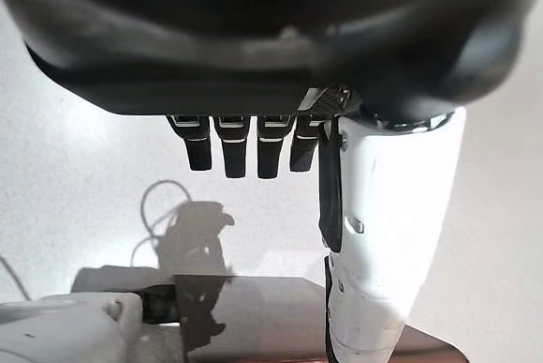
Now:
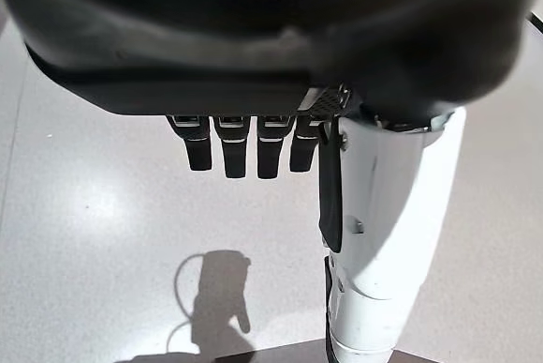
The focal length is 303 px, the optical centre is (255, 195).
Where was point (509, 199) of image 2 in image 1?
[489, 187]
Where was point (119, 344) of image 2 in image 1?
[81, 245]
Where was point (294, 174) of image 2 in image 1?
hidden
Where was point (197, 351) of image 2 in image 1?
[158, 265]
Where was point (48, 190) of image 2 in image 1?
[22, 73]
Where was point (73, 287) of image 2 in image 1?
[40, 180]
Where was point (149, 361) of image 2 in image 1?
[109, 265]
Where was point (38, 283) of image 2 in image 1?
[3, 169]
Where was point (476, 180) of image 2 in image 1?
[464, 162]
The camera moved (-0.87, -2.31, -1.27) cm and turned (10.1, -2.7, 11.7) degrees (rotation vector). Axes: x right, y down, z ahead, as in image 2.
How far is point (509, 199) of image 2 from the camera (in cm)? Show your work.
In image 1: (489, 187)
Lens distortion: small
Without the rotation = (489, 187) rotated by (-10.1, 2.7, -11.7) degrees = (511, 190)
Shift in y = 190 - 199 = -9 px, too small to triangulate
Depth: about 76.7 cm
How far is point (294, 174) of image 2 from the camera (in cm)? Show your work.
In image 1: hidden, so can't triangulate
Depth: about 69.8 cm
